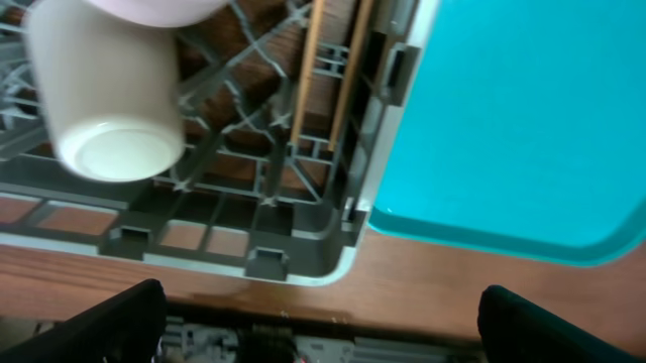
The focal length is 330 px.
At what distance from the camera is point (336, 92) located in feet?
0.851

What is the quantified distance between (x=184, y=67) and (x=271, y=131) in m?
0.079

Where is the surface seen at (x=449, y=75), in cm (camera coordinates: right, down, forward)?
(9.8, -8.4, 25.5)

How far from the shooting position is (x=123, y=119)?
0.490 ft

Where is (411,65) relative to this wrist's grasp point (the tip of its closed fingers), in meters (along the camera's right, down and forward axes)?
(0.043, -0.091, 0.064)

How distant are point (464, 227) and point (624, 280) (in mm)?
223

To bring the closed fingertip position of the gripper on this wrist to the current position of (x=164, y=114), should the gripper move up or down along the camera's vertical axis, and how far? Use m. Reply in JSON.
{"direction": "up", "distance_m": 0.068}

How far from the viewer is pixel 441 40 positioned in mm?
243

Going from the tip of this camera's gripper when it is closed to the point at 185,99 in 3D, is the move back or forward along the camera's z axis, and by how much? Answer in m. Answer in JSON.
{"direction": "forward", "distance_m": 0.072}

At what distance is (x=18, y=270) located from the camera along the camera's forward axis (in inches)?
13.66

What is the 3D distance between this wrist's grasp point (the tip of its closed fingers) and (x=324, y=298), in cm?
30.2

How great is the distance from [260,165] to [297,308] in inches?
7.78

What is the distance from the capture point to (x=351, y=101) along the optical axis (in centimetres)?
24.6

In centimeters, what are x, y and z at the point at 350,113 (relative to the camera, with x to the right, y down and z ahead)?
(2.0, -5.2, 24.7)

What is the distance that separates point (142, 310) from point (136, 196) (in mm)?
196

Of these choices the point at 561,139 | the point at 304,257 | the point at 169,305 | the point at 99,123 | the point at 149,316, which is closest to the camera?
the point at 149,316

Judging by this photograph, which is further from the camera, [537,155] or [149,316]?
[537,155]

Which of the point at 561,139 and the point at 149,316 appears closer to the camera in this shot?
the point at 149,316

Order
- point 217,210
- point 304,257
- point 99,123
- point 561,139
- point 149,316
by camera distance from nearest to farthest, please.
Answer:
point 149,316 < point 99,123 < point 304,257 < point 217,210 < point 561,139

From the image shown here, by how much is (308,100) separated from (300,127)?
23 millimetres

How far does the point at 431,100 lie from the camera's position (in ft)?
0.869

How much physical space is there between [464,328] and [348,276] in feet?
0.586

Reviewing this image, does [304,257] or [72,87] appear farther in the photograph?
[304,257]

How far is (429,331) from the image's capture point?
414 mm

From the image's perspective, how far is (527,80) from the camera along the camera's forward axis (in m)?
0.258

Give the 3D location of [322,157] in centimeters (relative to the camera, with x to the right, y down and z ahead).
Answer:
(-0.2, -2.0, 27.3)

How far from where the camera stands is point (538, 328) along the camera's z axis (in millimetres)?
71
